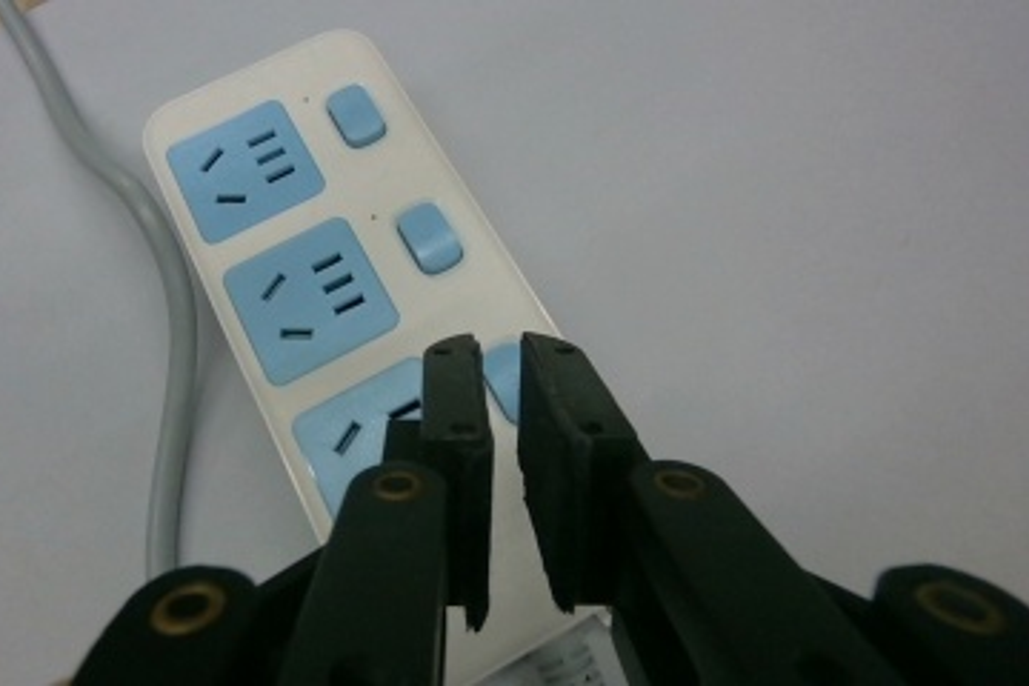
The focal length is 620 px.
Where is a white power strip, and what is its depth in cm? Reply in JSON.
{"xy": [341, 270], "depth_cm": 15.3}
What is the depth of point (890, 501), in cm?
16.0
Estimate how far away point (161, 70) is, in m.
0.212
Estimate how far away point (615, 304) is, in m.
0.180
